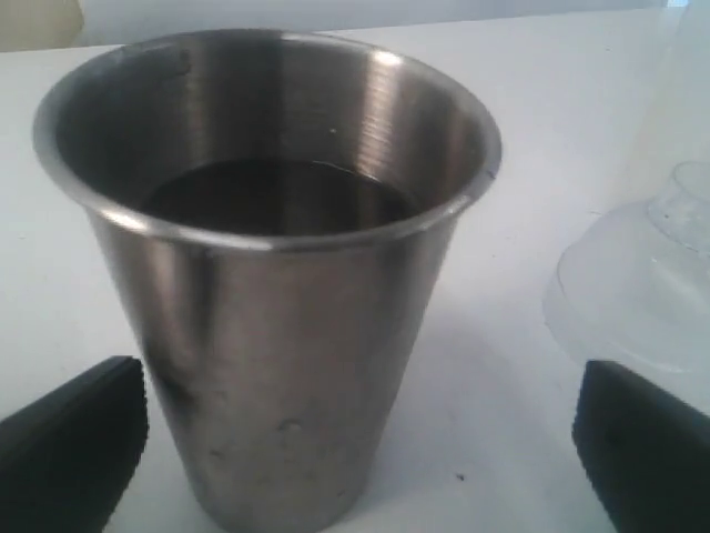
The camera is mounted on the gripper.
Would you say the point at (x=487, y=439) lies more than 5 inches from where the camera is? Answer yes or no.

Yes

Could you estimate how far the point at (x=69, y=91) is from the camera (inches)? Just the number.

4.4

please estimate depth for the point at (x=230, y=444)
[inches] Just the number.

4.8

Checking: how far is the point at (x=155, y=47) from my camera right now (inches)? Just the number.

5.2

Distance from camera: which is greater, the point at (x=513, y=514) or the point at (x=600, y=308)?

point at (x=600, y=308)

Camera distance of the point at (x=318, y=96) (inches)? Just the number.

5.8

